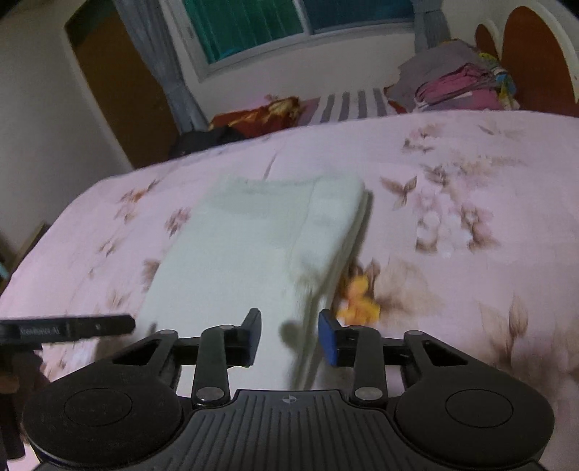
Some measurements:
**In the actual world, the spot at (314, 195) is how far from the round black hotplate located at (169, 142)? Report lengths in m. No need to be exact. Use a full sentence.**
I don't see the round black hotplate anywhere in the frame.

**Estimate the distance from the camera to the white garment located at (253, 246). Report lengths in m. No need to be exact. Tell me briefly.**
0.27 metres from the camera.

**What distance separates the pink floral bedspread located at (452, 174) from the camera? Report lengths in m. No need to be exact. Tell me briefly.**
It's 0.28 metres away.

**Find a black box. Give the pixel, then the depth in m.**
I can't see the black box here.

